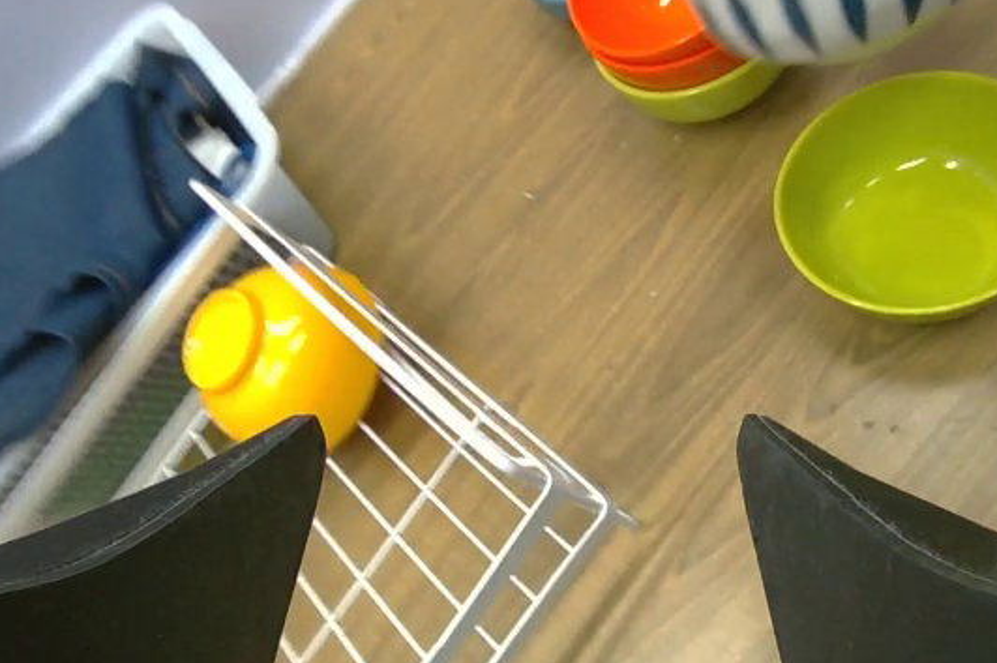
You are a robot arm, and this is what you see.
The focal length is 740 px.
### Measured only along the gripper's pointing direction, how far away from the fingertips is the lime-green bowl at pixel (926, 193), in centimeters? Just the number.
19

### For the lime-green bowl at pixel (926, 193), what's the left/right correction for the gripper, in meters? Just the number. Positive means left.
-0.18

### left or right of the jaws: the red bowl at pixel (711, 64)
right

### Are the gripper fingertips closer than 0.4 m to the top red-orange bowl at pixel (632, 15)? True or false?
true

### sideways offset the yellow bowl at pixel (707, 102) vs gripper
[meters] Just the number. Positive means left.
-0.08

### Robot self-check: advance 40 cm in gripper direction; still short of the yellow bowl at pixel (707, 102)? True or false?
false

